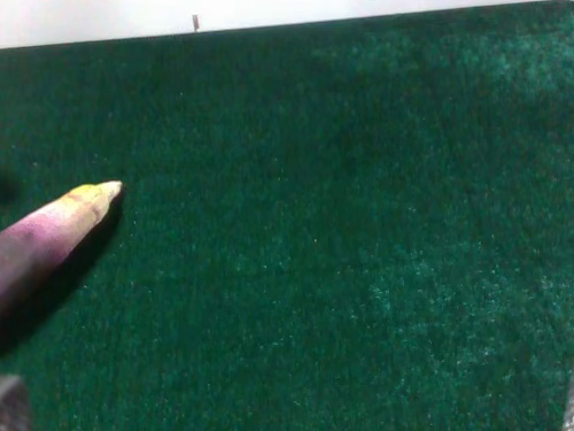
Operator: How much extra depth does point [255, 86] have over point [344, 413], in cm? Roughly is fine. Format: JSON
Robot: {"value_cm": 22}
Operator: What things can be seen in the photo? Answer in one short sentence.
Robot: A pointed purple and cream object lies on a dark green surface, with a white area along the top.
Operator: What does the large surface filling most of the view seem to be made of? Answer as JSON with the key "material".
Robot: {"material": "fabric"}
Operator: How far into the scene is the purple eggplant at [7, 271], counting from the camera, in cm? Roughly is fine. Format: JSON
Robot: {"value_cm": 44}
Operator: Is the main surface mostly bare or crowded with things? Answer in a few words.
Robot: Mostly bare
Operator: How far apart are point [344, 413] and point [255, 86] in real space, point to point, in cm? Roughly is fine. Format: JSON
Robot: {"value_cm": 32}
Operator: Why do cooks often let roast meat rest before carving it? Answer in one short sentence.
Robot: Resting helps the meat keep more of its juices when it is cut.
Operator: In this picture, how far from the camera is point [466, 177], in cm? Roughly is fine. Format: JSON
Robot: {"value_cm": 53}
